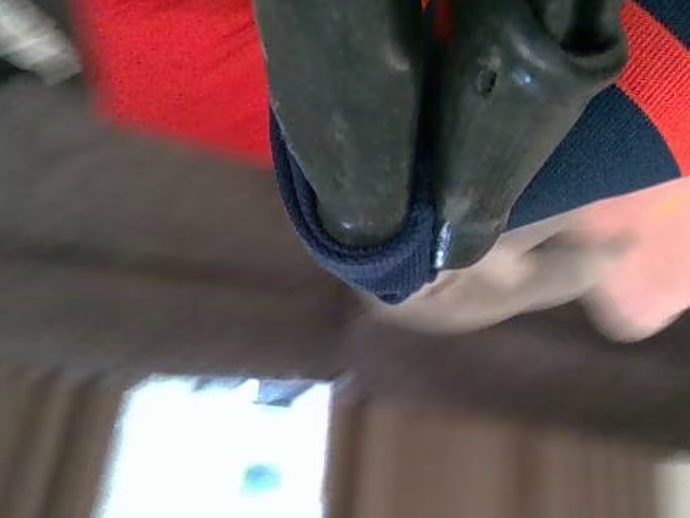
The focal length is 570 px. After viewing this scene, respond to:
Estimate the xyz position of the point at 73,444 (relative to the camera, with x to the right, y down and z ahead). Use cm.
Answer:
(-58.5, 40.1, 124.6)

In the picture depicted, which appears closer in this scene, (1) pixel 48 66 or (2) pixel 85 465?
(1) pixel 48 66

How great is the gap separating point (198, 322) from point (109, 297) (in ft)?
0.49

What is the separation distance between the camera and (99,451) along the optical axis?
4.073ft

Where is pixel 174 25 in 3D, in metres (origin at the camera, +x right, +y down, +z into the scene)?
(-0.209, -0.288, 0.740)

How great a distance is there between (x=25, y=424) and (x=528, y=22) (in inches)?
56.32

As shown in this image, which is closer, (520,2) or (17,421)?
(520,2)

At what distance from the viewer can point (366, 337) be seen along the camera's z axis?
1028 millimetres

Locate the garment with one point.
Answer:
(643,106)

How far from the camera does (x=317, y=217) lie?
0.08 m

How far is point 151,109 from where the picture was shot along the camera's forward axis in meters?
0.89

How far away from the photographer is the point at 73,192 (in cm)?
96.7

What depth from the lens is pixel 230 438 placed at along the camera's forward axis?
1.25 meters

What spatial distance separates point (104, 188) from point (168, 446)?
0.59m

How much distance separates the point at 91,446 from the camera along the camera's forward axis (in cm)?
124.6

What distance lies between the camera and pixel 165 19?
0.74 metres

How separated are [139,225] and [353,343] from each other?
1.358 ft

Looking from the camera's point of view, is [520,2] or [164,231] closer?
[520,2]
